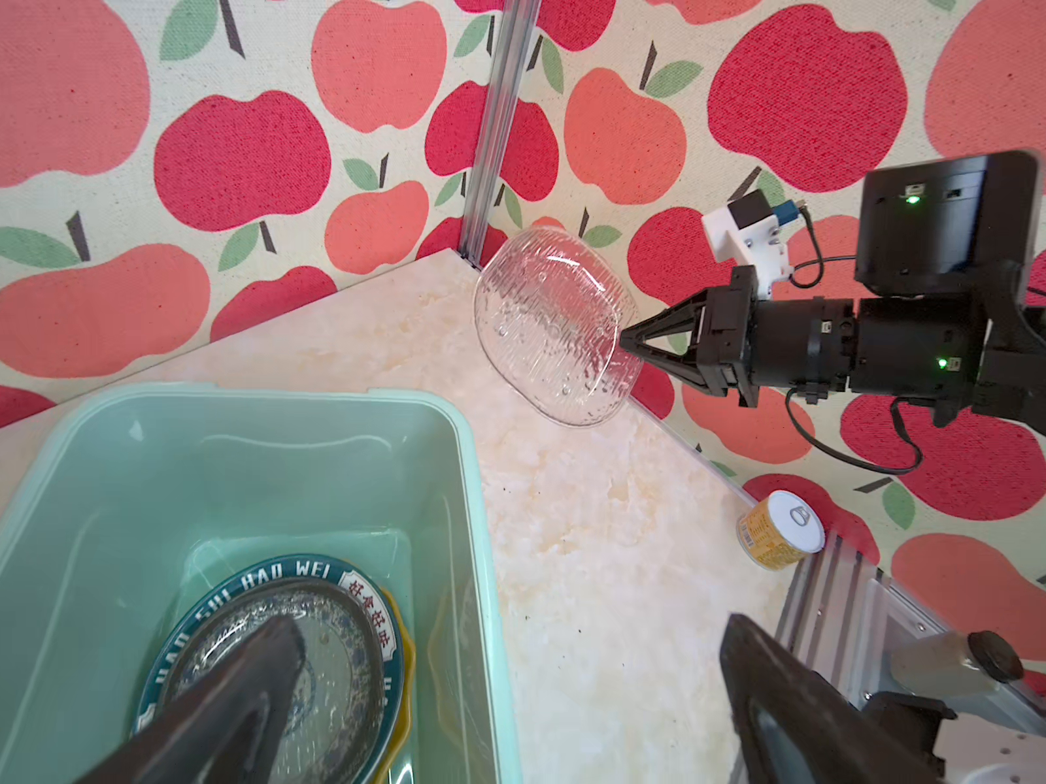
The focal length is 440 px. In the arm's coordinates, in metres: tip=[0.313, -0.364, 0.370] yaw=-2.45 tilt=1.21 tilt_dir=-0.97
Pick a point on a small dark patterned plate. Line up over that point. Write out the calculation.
Small dark patterned plate: pixel (333, 651)
Going straight down, the gripper lands at: (404, 764)
Gap right in the image ≈ -0.069 m
Gap up in the image ≈ 0.066 m
Image right, in the arm's axes = (cos(yaw), sin(yaw)) = (cos(-2.45), sin(-2.45)) = (-0.770, -0.638)
Image up, in the arm's axes = (-sin(yaw), cos(yaw)) = (0.638, -0.770)
Move = gap right × image right + gap up × image up = -0.069 × (-0.770, -0.638) + 0.066 × (0.638, -0.770) = (0.095, -0.007) m
Goal = tip + move = (0.313, -0.364) + (0.095, -0.007) = (0.408, -0.371) m
Distance to move = √(0.095² + (-0.007)²) = 0.095 m
Already lined up (within 0.02 m)? 0.095 ≥ 0.02, so no
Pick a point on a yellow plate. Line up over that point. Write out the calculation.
Yellow plate: pixel (411, 651)
Going straight down, the gripper lands at: (404, 764)
Gap right in the image ≈ -0.004 m
Gap up in the image ≈ 0.070 m
Image right, in the arm's axes = (cos(yaw), sin(yaw)) = (cos(-2.45), sin(-2.45)) = (-0.770, -0.638)
Image up, in the arm's axes = (-sin(yaw), cos(yaw)) = (0.638, -0.770)
Move = gap right × image right + gap up × image up = -0.004 × (-0.770, -0.638) + 0.070 × (0.638, -0.770) = (0.048, -0.051) m
Goal = tip + move = (0.313, -0.364) + (0.048, -0.051) = (0.361, -0.415) m
Distance to move = √(0.048² + (-0.051)²) = 0.070 m
Already lined up (within 0.02 m)? 0.070 ≥ 0.02, so no
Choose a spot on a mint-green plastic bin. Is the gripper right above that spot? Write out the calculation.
Mint-green plastic bin: pixel (94, 475)
Going straight down, the gripper lands at: (404, 764)
Gap right in the image ≈ -0.217 m
Gap up in the image ≈ 0.122 m
Image right, in the arm's axes = (cos(yaw), sin(yaw)) = (cos(-2.45), sin(-2.45)) = (-0.770, -0.638)
Image up, in the arm's axes = (-sin(yaw), cos(yaw)) = (0.638, -0.770)
Move = gap right × image right + gap up × image up = -0.217 × (-0.770, -0.638) + 0.122 × (0.638, -0.770) = (0.245, 0.045) m
Goal = tip + move = (0.313, -0.364) + (0.245, 0.045) = (0.558, -0.319) m
Distance to move = √(0.245² + 0.045²) = 0.249 m
Lined up (within 0.02 m)? 0.249 ≥ 0.02, so no
